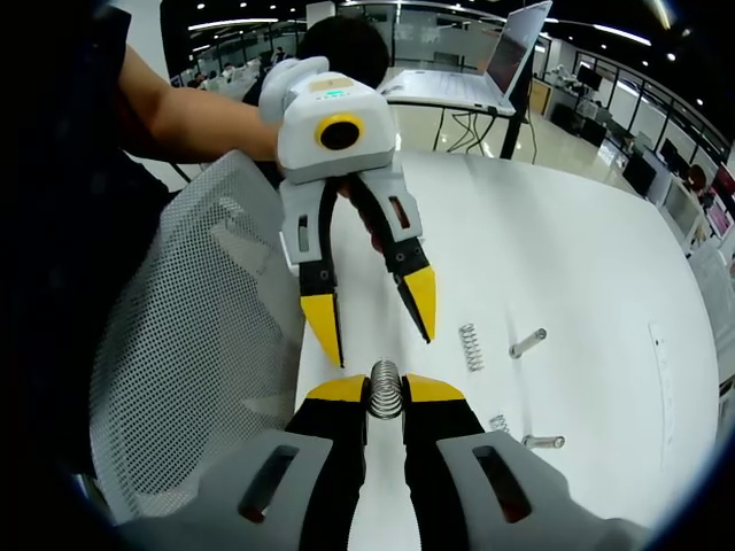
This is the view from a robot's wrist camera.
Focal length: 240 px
From where the camera stands, is the surface at <354, 243> or the surface at <412, 132> closer?
It looks like the surface at <354, 243> is nearer.
What's the range from the camera to the surface at <381, 91>?
The depth is 38.2 centimeters.
Which of the surface at <311, 313> and the surface at <271, 371> is the camera farther from?
The surface at <271, 371> is the farther one.
Distance, the surface at <412, 132> to the surface at <311, 313>?
It comes to 239.8 centimeters.
What's the depth of the surface at <471, 365> in this frame?
Maybe 22.6 centimeters.
